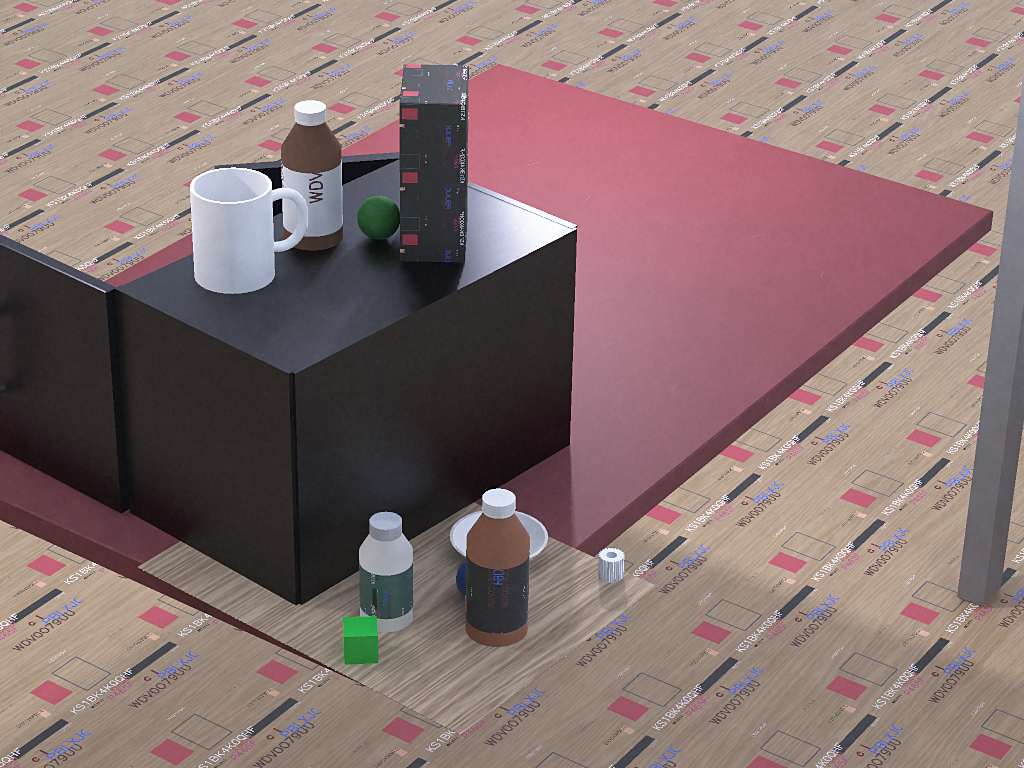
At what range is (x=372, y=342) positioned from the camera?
7.830 ft

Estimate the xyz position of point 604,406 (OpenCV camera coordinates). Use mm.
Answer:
(99, 24, 2770)

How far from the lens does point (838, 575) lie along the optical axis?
3.918m

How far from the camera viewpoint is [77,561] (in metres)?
3.915

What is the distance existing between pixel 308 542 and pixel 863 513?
5.930 feet

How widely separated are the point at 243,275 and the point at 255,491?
0.668 feet

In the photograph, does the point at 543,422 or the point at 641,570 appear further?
the point at 641,570

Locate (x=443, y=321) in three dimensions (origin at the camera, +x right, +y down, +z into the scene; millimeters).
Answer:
(-65, -59, 2458)

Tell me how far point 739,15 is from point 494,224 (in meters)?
3.351

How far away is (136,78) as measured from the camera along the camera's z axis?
5462 millimetres

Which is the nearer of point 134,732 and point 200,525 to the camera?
point 200,525

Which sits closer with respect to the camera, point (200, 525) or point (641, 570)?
point (200, 525)

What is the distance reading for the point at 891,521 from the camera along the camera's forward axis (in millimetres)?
4048

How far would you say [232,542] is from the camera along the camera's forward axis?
8.121 ft

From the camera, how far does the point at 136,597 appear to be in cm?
383.7

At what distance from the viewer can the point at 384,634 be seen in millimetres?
2407

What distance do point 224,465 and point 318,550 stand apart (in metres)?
0.119
